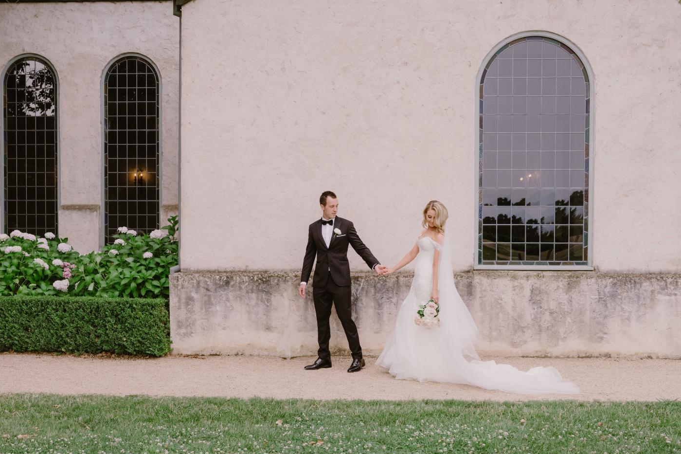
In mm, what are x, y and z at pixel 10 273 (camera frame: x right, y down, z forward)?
(-5051, 710, 8727)

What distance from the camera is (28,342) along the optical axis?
8083 millimetres

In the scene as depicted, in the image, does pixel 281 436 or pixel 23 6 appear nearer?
pixel 281 436

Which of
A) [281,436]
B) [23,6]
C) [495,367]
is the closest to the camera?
[281,436]

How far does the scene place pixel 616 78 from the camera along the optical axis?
29.0 ft

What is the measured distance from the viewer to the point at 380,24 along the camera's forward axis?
8.73 metres

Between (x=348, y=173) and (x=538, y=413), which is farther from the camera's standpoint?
(x=348, y=173)

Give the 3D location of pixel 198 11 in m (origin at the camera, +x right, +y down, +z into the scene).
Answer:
(-2.07, -3.12, 8.68)

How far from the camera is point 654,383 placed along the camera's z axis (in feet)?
23.8

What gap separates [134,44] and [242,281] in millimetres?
6707

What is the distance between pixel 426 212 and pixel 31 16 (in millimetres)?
9827

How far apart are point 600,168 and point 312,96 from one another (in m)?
4.23

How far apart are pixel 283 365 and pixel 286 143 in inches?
125

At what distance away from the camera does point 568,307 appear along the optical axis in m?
8.54

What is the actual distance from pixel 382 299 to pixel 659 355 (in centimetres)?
394

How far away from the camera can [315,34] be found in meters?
8.72

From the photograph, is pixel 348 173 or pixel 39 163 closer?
pixel 348 173

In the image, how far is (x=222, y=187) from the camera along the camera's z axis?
8.65 meters

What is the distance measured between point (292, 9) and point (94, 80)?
572cm

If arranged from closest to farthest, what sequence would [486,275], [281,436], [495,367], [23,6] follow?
[281,436] < [495,367] < [486,275] < [23,6]

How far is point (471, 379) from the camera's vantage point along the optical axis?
701 centimetres

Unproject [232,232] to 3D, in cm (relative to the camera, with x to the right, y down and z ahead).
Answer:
(-160, 9, 864)

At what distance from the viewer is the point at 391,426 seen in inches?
205
